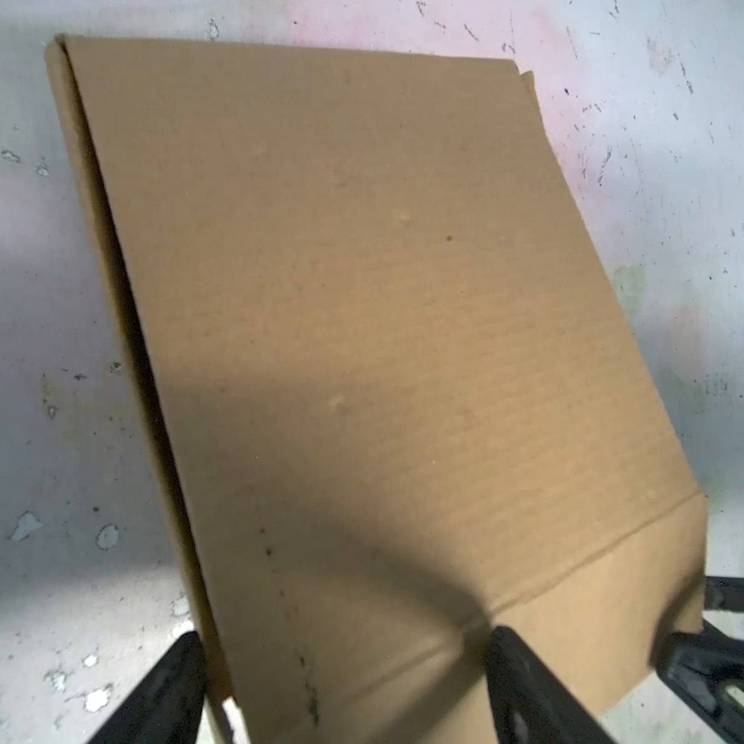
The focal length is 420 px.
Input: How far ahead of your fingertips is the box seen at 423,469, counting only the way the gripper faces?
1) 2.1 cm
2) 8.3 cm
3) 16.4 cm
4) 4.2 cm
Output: 1
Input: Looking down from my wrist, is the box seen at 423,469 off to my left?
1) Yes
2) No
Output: 2
